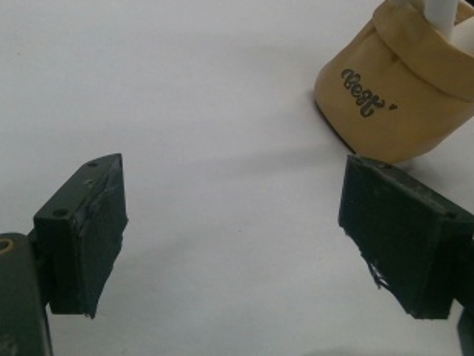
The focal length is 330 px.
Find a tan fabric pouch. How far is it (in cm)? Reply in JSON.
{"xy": [401, 86], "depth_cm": 16.9}
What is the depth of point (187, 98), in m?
0.197
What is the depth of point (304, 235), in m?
0.160
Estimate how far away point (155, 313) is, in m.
0.121
